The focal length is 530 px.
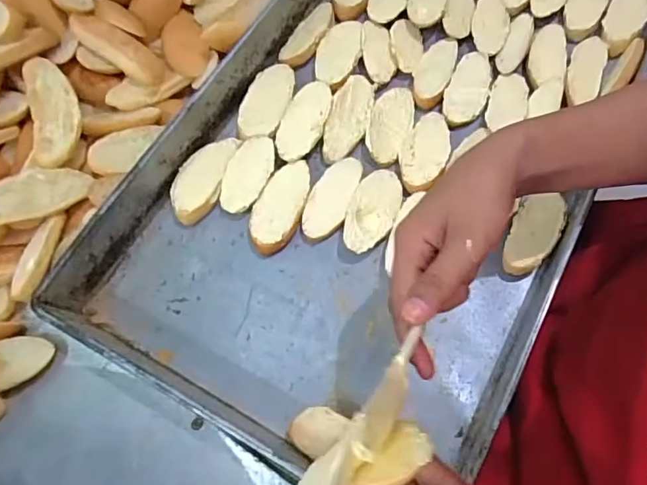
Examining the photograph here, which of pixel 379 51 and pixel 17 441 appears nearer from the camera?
pixel 17 441

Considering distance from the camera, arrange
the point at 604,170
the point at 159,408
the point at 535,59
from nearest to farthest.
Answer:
1. the point at 604,170
2. the point at 159,408
3. the point at 535,59

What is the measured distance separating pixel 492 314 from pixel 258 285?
21.5 cm

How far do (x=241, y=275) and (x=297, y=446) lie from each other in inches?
6.41

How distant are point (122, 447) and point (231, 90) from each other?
0.333 m

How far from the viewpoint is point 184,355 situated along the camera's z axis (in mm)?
487

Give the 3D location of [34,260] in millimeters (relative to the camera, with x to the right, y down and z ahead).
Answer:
(-244, 13, 497)

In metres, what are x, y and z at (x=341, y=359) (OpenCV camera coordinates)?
(0.018, 0.101, 0.471)

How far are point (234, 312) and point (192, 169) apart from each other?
0.477ft

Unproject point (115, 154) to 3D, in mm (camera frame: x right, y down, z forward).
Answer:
(-195, -87, 537)

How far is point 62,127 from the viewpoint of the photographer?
52.8 cm

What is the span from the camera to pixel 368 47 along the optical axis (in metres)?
0.554

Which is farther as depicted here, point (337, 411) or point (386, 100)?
point (386, 100)

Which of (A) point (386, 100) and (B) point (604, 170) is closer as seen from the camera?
(B) point (604, 170)

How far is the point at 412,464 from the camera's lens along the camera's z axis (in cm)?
24.4

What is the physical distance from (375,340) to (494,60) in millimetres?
322

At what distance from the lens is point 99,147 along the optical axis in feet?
1.738

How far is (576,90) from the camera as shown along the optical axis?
1.664 feet

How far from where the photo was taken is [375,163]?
20.49 inches

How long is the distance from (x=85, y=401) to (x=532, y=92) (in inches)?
19.68

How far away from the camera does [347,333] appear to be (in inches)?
18.72

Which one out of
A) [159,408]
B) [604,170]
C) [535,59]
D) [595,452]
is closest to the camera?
[604,170]

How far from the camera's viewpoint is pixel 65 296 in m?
0.482
